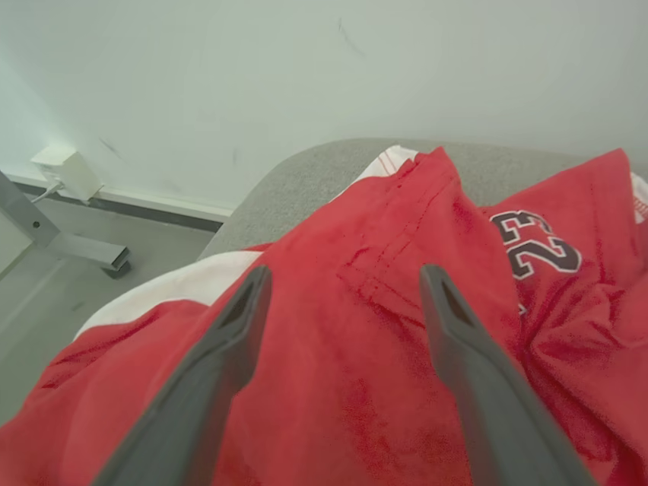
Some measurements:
Find the small white box. Give the pixel, then the depth in mm. Return JSON. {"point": [64, 169], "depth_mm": 680}
The red garment located at (349,402): less than 51 millimetres from camera? Return JSON. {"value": false}
